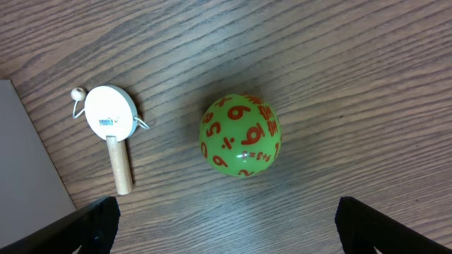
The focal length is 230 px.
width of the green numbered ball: 5.9cm.
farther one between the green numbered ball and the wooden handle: The wooden handle.
